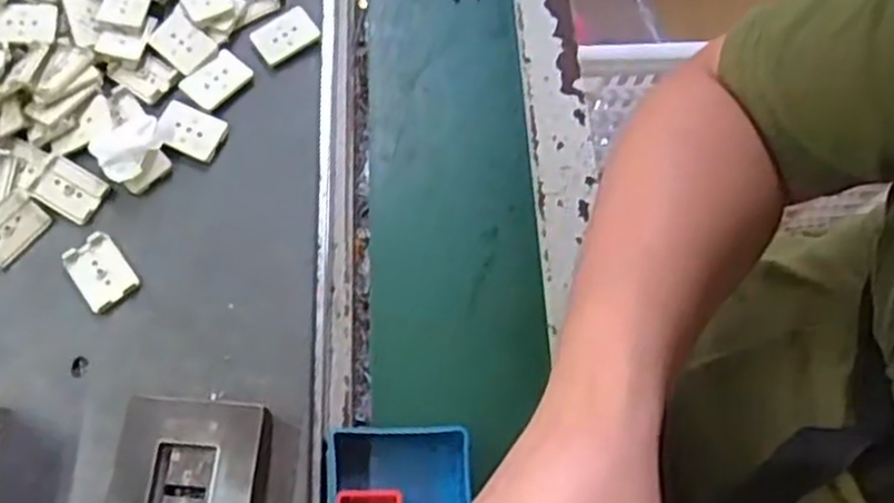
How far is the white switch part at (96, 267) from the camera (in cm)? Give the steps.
Edges: (72, 248), (113, 307)
Real size: about 3.9 cm
Size in pixels = sqrt((113 - 72)^2 + (307 - 248)^2) = 72 px
Focal length: about 800 px
Depth = focal length * real size / size in pixels = 800 * 3.9 / 72 = 43.3 cm
